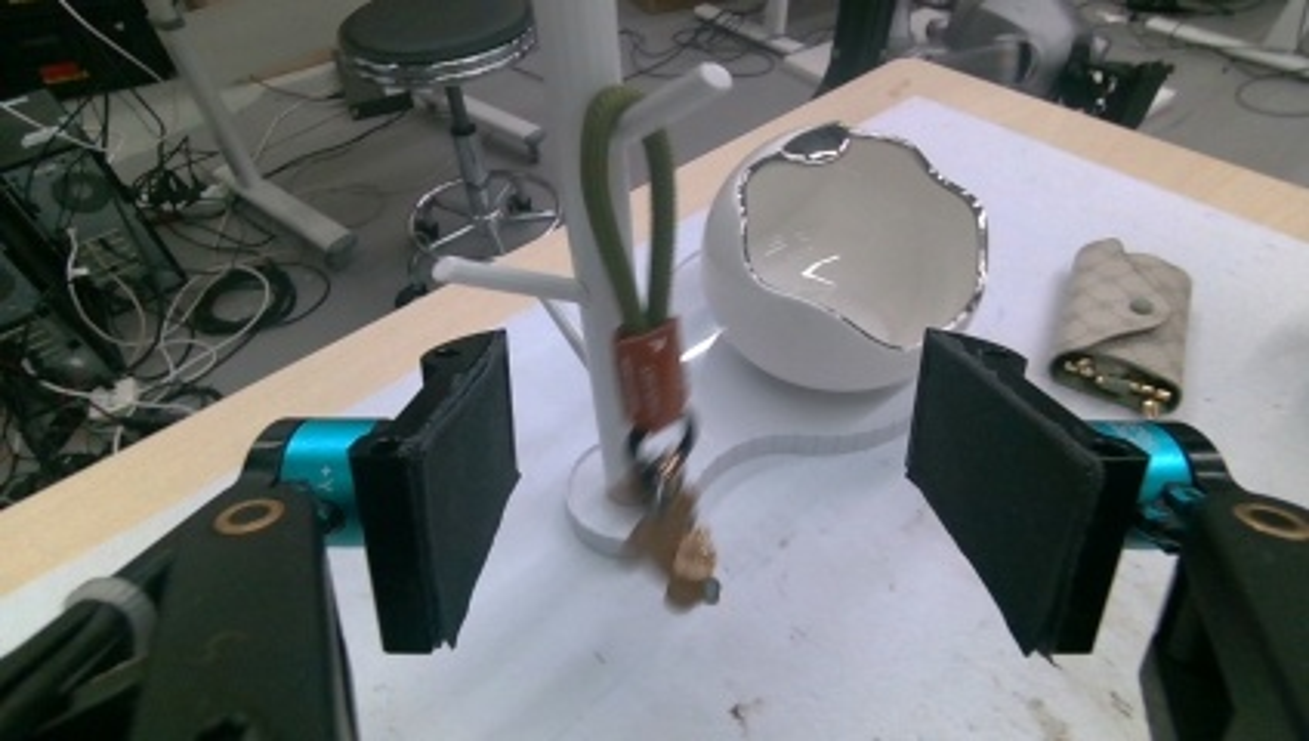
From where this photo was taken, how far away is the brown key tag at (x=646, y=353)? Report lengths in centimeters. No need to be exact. 20 cm
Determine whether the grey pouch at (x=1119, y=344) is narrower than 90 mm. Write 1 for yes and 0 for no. 1
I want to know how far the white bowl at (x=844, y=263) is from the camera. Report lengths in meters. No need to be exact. 0.37 m
